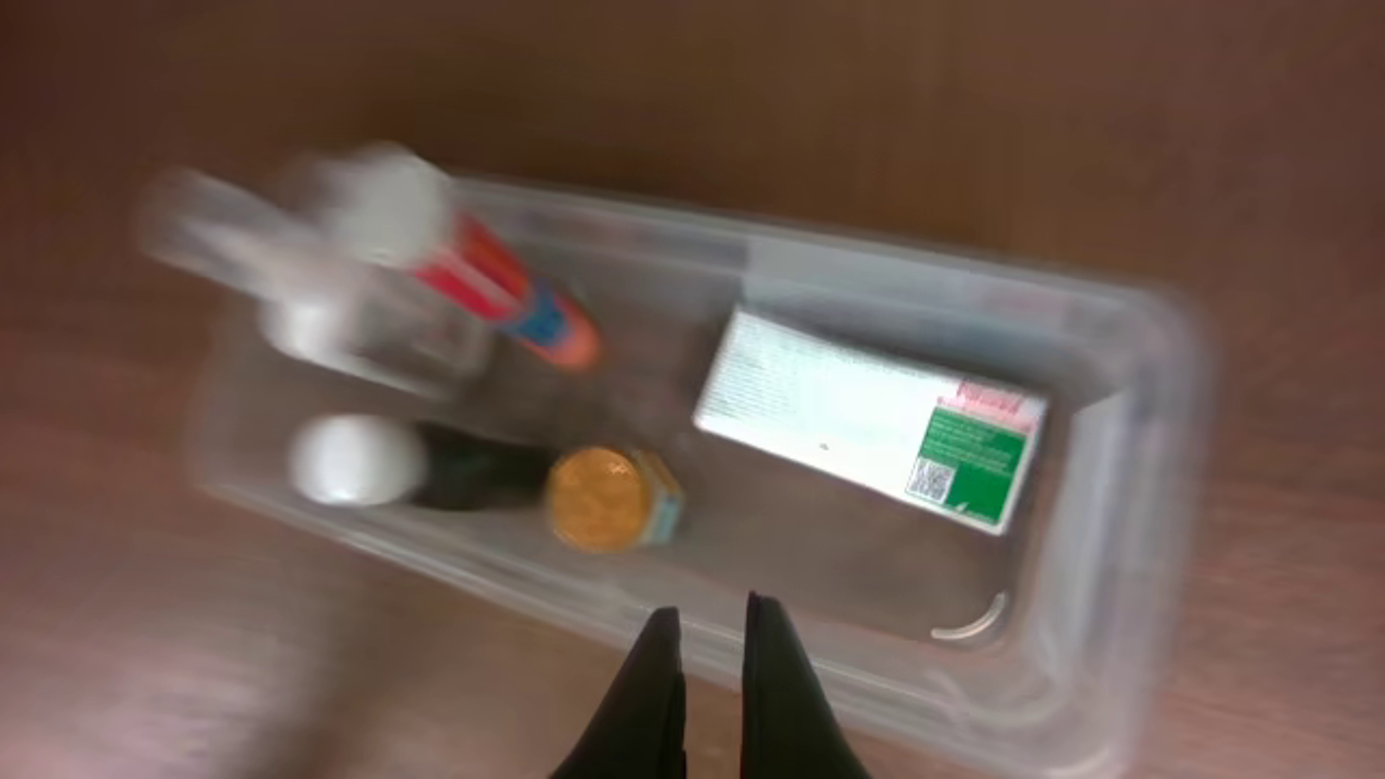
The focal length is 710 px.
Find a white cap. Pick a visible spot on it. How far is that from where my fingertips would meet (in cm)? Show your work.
Where the fingertips would meet: pixel (684, 644), depth: about 9.5 cm
White cap: pixel (358, 457), depth: about 23.0 cm
Ahead = object depth - fingertip depth = 23.0 - 9.5 = 13.5 cm
Right of the fingertips: about -10.7 cm
Down from the fingertips: about -1.2 cm
Straight-line distance = sqrt(ahead^2 + right^2 + down^2) = sqrt(13.5^2 + (-10.7)^2 + (-1.2)^2) = 17.3 cm
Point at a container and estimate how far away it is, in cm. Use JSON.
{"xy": [983, 637], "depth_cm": 27.3}
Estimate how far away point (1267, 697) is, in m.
0.25
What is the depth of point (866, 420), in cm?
26.7
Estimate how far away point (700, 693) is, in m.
0.30
